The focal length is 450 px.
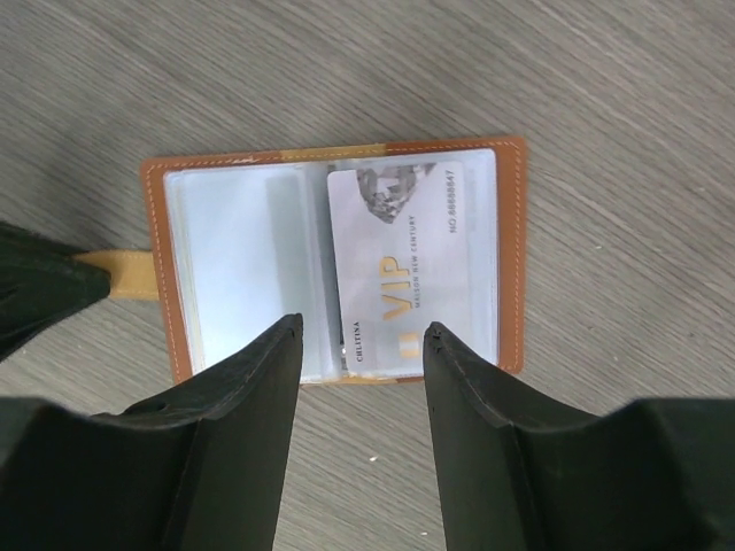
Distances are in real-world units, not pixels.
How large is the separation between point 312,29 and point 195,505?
17.4 centimetres

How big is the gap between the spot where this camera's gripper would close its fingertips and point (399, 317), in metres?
0.044

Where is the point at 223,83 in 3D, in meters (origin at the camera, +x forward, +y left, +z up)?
(0.182, 0.060, 0.078)

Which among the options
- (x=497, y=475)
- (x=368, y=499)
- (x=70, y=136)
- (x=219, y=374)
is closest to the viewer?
(x=497, y=475)

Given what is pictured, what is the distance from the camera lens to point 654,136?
185mm

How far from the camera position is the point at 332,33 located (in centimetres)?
17.9

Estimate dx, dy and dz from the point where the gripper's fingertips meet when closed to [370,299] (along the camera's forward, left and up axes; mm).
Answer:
(39, -3, 8)

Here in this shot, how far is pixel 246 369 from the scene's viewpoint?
98mm

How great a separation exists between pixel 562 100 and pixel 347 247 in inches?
4.19

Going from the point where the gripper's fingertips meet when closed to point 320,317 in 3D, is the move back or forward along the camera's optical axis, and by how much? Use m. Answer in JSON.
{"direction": "forward", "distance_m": 0.042}

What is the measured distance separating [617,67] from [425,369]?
14.6 cm

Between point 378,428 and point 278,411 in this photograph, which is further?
point 378,428

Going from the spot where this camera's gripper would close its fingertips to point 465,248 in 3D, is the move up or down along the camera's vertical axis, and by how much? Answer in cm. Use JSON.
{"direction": "up", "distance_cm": 2.9}

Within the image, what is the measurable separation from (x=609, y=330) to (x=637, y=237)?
4.3cm

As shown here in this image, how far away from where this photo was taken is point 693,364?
0.204m

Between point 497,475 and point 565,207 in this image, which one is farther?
point 565,207

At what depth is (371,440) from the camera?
0.214 metres

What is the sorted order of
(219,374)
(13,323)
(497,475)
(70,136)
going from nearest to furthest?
(497,475), (219,374), (13,323), (70,136)

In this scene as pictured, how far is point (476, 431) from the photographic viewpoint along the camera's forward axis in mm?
76

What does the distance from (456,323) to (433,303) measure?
0.042ft

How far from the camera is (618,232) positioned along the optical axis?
0.193 m

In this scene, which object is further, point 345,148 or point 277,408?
point 345,148

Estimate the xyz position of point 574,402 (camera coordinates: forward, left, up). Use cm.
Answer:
(20.8, -9.6, -5.9)

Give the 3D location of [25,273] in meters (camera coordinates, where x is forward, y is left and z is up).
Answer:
(0.156, 0.121, 0.000)

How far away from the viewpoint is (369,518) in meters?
0.222

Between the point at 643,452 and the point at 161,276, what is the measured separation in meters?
0.195

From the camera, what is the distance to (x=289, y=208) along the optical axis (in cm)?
18.3
